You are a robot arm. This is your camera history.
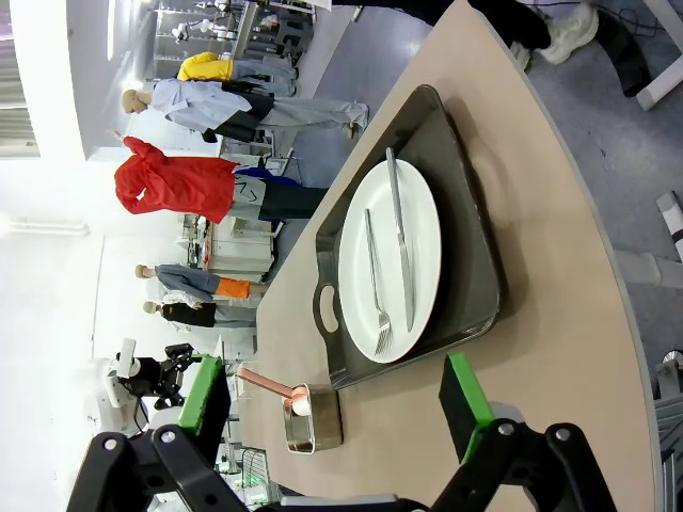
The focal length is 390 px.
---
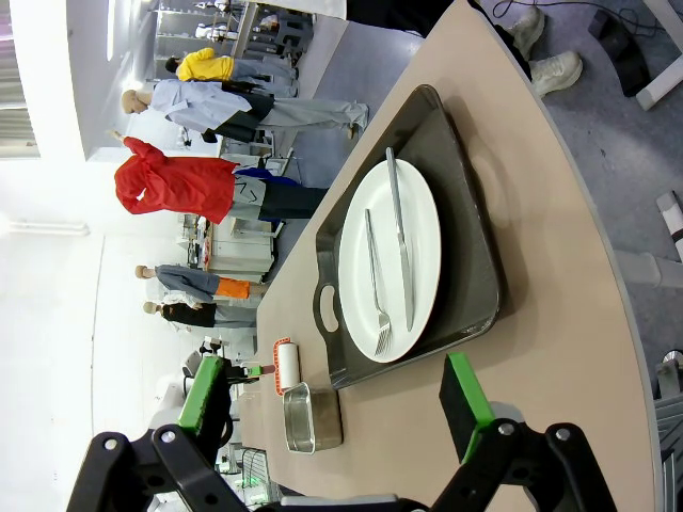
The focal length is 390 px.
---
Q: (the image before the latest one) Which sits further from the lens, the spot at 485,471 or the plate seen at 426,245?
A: plate seen at 426,245
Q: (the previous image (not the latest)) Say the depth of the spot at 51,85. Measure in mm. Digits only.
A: 2703
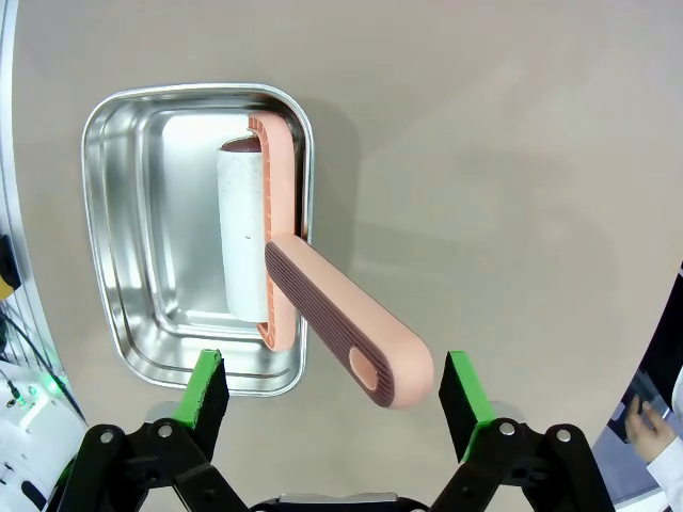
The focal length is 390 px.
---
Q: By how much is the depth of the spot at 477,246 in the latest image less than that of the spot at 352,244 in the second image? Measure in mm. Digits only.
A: 329
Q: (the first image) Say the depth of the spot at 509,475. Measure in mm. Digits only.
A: 84
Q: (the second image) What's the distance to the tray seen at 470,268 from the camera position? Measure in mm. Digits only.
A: 370
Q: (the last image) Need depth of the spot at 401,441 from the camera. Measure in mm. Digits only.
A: 338
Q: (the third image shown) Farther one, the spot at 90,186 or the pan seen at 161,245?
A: pan seen at 161,245
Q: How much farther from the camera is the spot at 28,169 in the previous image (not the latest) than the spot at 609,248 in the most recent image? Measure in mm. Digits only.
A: 3376
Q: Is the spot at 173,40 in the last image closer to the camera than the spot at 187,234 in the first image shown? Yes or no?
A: Yes.
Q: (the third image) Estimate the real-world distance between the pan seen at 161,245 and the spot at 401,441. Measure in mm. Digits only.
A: 271
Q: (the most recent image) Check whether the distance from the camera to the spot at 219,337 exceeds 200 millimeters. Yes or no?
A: Yes.
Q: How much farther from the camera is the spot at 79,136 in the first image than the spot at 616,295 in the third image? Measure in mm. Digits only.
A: 3146
